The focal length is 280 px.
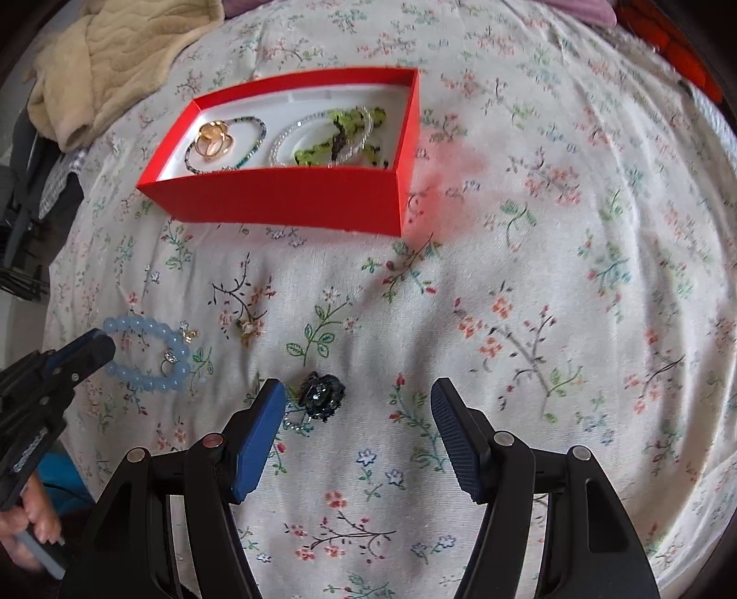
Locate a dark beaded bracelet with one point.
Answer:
[231,143]

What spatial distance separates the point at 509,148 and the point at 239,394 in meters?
0.24

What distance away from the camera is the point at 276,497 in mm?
131

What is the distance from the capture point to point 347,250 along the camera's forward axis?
157 millimetres

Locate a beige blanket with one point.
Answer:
(115, 60)

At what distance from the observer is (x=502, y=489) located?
53 mm

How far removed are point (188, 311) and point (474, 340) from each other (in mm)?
179

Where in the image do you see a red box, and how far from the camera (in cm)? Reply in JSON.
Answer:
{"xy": [286, 203], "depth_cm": 14.2}

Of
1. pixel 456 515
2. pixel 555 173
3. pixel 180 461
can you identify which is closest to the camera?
pixel 180 461

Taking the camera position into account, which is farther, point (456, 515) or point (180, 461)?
point (456, 515)

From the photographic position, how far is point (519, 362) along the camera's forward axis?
126 millimetres

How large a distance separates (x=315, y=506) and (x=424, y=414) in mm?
79

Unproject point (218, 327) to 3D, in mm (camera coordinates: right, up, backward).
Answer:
(-90, -10, -163)

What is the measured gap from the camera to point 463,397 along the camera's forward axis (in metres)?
0.13

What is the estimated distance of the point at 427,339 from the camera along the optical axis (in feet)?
0.45

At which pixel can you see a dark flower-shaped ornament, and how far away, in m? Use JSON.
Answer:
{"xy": [323, 395], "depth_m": 0.137}

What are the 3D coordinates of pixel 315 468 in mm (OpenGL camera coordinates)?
(-24, -84, -134)

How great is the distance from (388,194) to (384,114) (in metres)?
0.06

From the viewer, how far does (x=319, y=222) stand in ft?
0.51

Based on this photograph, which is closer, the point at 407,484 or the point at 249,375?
the point at 407,484

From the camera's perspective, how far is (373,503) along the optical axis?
0.407 ft
